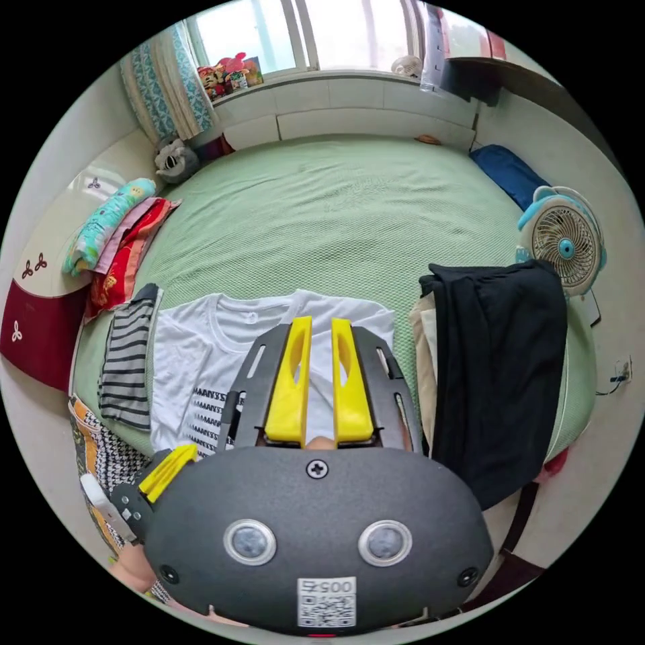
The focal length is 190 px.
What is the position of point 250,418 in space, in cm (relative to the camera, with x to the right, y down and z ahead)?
(-2.8, 3.5, 6.2)

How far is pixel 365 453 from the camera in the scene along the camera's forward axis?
0.05m

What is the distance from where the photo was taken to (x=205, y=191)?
2.060ft

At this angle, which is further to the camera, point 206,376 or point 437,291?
point 206,376

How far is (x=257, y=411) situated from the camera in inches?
2.55

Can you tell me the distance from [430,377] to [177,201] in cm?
119.4

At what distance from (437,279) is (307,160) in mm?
792

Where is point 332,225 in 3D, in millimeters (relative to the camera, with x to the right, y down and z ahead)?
(21, -237, 411)

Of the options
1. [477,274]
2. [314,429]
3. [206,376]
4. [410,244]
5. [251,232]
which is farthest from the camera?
[251,232]

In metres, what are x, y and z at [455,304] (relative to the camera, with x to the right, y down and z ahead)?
(0.155, -0.024, 0.189)

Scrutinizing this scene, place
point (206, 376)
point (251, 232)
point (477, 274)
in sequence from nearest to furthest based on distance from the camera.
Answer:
1. point (477, 274)
2. point (206, 376)
3. point (251, 232)

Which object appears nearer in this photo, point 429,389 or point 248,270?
point 429,389

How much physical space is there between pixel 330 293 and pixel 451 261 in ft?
0.90

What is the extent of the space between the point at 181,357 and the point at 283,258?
1.003ft

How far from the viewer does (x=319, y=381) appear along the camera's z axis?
28.9 centimetres

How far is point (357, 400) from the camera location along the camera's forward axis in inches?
2.78

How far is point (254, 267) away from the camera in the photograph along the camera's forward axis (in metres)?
0.39

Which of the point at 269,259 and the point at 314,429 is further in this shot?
the point at 269,259

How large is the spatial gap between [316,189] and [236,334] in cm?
49.3

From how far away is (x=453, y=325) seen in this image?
18.7 cm

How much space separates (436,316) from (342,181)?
556 millimetres

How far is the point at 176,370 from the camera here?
0.32m

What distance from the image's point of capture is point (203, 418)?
282mm
